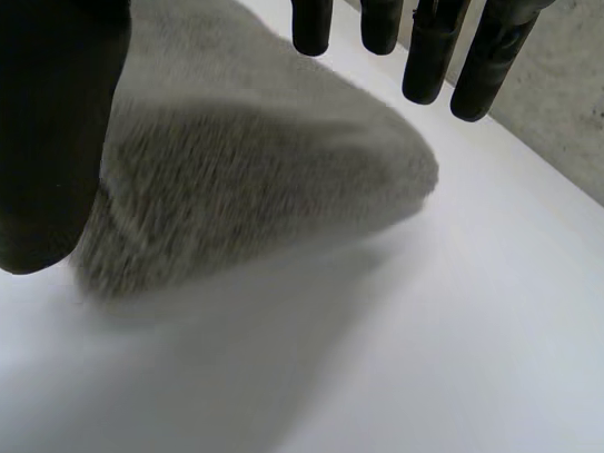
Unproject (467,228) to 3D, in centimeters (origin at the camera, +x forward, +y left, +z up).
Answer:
(38.1, -14.3, -0.2)

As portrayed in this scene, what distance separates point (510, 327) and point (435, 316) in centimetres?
6.5

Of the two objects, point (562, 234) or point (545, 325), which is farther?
point (562, 234)

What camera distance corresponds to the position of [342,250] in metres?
0.30

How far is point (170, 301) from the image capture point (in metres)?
0.23

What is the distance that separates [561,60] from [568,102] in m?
0.05

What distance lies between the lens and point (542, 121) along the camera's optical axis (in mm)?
547

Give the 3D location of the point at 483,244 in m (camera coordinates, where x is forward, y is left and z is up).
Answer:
(0.377, -0.154, -0.015)

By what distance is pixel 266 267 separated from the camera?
0.875 ft

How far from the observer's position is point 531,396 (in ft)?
0.95

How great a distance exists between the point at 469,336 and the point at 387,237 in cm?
8.8

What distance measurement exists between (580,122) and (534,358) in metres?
0.35

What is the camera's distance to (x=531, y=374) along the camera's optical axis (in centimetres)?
30.2

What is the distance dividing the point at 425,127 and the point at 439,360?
0.28 meters

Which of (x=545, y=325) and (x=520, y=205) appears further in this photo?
(x=520, y=205)

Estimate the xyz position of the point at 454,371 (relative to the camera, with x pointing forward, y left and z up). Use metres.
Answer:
(0.279, -0.095, -0.091)

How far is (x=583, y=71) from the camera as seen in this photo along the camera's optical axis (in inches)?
20.00

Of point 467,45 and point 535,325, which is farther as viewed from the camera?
point 467,45

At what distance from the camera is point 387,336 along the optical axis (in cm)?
27.6

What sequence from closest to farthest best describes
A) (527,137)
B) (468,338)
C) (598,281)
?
(468,338) → (598,281) → (527,137)

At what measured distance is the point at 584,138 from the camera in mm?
525

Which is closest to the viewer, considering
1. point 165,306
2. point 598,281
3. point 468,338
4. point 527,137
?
point 165,306
